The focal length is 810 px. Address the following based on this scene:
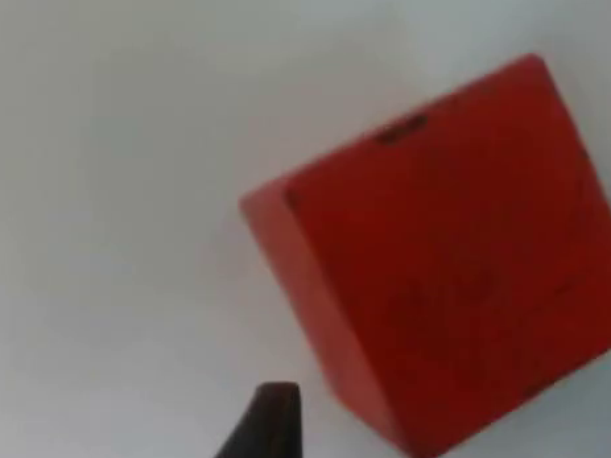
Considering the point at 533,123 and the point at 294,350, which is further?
the point at 294,350

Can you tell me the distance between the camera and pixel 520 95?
0.134 metres

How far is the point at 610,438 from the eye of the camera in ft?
0.615

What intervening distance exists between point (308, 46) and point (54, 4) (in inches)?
2.05

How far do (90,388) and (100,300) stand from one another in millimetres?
17

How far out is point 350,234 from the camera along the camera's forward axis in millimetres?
127

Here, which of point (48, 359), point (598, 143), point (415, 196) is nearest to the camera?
point (415, 196)

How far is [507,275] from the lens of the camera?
0.132 meters

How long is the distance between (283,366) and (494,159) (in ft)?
0.218

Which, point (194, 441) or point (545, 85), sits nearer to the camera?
point (545, 85)

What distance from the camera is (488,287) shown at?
13.1cm

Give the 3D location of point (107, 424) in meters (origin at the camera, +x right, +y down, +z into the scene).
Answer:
(-0.039, 0.039, 0.163)

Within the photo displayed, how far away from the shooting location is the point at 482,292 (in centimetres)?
13.1

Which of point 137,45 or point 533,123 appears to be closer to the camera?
point 533,123

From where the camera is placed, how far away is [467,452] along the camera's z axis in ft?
0.589

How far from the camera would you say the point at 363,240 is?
12.7cm

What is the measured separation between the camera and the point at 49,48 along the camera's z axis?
6.41 inches

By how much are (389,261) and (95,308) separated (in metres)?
0.066

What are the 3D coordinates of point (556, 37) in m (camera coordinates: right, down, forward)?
(0.058, -0.045, 0.187)

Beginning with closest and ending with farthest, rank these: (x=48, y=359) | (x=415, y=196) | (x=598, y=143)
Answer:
(x=415, y=196)
(x=48, y=359)
(x=598, y=143)

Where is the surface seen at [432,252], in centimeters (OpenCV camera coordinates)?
(2.0, 0.4, 12.9)

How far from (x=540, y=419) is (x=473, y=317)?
0.216ft

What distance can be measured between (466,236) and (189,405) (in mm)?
71
